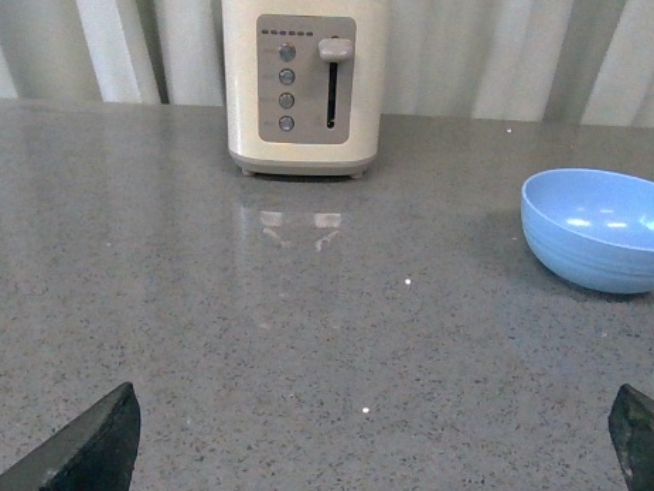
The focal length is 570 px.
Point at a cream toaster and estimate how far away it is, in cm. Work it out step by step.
Position in the image: (306, 23)
Edges: (226, 65), (383, 69)
Apparent size = sqrt((383 - 226)**2 + (69 - 65)**2) = 157 px
Physical size ~ 14.1 cm
Distance from the camera = focal length * physical size / apparent size = 570 * 14.1 / 157 = 51.2 cm
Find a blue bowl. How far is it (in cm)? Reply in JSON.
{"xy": [646, 252], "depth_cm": 35.0}
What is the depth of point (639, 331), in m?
0.372
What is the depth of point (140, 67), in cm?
75.6
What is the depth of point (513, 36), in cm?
70.8
